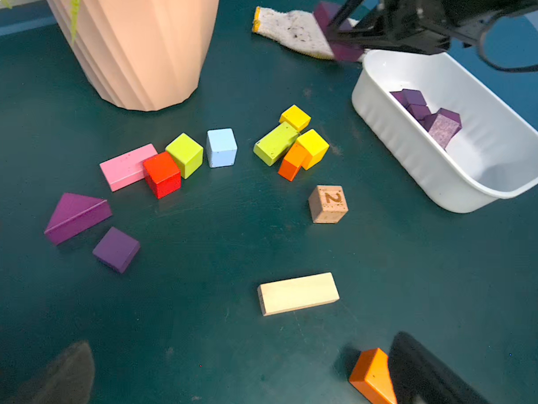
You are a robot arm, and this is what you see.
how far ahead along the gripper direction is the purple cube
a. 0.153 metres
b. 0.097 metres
a

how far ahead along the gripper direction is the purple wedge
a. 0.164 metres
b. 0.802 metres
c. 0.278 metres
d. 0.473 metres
a

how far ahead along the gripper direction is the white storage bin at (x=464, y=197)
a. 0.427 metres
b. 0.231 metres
b

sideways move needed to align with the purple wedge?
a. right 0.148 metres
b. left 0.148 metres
b

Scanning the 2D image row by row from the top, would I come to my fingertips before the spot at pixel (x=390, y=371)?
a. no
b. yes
b

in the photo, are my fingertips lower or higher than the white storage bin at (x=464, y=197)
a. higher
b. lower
b

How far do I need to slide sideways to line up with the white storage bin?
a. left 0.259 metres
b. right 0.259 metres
b

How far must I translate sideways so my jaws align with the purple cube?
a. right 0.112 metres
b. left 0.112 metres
b

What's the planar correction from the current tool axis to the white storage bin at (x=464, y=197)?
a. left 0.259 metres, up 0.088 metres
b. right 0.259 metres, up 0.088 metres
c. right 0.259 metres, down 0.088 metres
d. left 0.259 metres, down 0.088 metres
c

